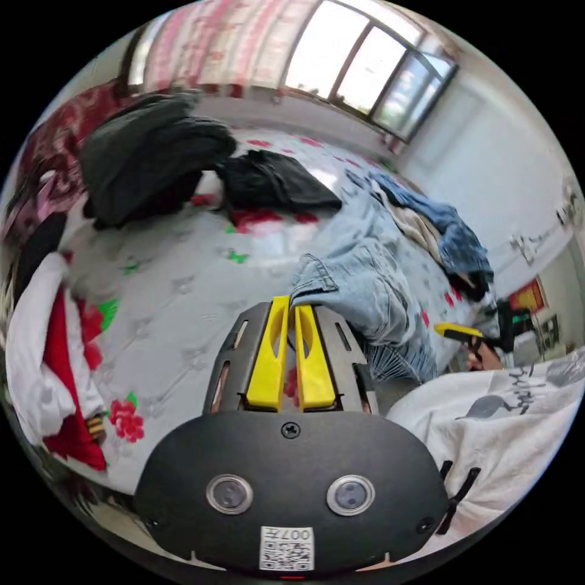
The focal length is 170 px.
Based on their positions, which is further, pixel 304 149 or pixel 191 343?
pixel 304 149

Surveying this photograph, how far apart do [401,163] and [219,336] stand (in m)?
2.284

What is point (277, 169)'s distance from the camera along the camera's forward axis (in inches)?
15.76

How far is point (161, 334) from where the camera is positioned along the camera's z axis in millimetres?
212

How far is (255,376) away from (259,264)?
0.278 meters

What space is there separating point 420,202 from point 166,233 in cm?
106.2

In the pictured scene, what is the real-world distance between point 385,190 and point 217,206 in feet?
2.644

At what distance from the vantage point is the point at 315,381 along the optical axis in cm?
6.7

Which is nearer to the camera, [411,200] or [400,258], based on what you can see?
[400,258]

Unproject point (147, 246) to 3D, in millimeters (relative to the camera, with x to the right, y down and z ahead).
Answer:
(-298, -103, 263)

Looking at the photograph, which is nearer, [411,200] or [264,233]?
[264,233]

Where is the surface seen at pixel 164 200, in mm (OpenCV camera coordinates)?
(-275, -205, 265)

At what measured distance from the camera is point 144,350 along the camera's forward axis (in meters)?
0.192

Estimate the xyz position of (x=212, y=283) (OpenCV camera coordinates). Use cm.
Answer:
(-14.0, -2.5, 27.7)

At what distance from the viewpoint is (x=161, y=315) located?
0.224m

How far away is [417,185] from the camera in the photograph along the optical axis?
128.9 cm

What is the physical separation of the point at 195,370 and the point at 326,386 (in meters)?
0.221

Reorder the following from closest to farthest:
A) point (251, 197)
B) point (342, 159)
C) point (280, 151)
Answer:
1. point (251, 197)
2. point (280, 151)
3. point (342, 159)

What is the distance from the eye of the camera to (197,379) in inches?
8.02

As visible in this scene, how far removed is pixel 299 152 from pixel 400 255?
2.422 feet

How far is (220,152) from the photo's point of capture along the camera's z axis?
0.251 metres

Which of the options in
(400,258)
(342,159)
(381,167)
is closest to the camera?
(400,258)

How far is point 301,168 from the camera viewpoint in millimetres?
468
